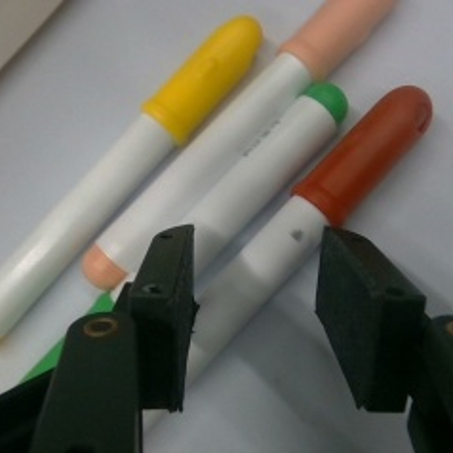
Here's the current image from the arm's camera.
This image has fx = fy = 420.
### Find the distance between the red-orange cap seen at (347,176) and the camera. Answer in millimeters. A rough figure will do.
114

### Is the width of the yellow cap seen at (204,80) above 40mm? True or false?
False.

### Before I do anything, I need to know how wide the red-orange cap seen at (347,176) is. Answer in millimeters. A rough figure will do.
15

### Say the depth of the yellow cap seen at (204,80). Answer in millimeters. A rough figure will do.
129

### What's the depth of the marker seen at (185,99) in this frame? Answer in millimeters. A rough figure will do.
128

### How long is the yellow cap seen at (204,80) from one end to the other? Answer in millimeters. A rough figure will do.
45

